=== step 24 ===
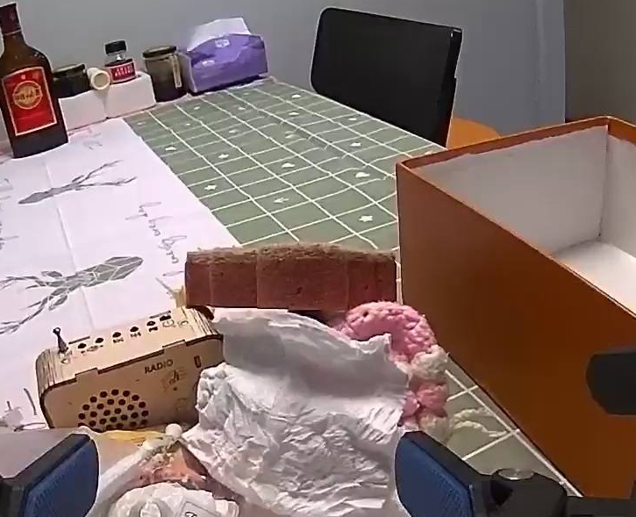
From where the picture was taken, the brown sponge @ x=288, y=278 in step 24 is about 0.32 metres away.
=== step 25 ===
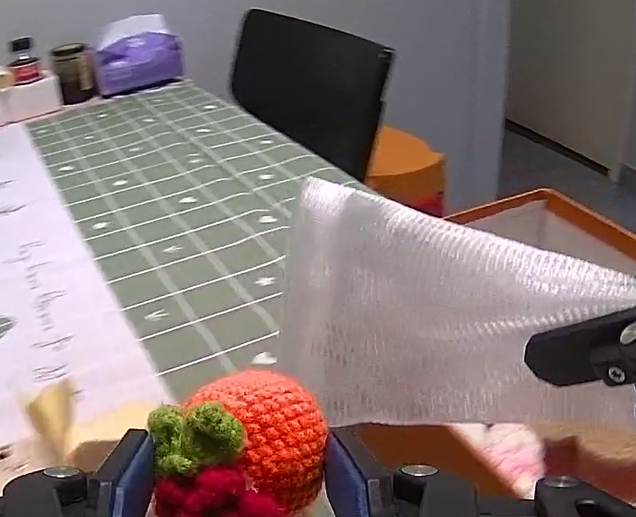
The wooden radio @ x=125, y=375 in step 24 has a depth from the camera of 0.35 metres.
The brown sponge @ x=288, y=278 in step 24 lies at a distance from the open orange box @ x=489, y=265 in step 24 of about 0.12 metres.
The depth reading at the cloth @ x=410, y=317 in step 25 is 0.20 metres.
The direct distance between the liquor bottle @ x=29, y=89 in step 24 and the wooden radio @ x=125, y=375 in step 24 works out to 0.78 metres.
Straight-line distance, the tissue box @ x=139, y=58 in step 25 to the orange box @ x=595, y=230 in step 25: 0.87 metres.
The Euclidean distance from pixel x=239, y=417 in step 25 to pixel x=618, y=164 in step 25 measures 2.65 metres.
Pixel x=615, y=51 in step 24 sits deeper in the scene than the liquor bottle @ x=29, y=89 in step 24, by 1.60 metres.
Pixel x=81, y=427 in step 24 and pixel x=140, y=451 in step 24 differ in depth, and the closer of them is pixel x=140, y=451 in step 24.
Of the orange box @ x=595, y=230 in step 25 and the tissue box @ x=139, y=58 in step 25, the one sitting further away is the tissue box.
